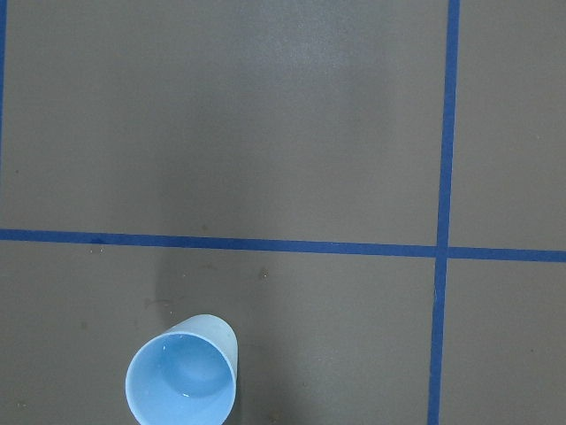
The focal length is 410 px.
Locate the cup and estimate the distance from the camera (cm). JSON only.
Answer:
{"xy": [181, 372], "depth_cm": 34.9}

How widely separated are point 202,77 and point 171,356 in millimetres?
242

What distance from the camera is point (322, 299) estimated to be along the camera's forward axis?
35.8 cm

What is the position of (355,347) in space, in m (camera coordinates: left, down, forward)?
(-0.064, 0.120, 0.358)

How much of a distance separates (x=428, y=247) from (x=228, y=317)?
18.5 cm

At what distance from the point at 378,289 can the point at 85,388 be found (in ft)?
0.905

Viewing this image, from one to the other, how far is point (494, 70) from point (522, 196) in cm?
11.0

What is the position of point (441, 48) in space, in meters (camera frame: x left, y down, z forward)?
(-0.136, -0.139, 0.349)

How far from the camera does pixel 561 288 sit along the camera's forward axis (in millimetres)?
352

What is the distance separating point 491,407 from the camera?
357mm

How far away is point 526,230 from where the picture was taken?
1.153 ft

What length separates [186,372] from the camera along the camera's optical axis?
1.150 ft

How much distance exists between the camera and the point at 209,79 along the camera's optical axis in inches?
13.96

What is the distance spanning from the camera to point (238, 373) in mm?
362

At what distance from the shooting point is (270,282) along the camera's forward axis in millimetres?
358
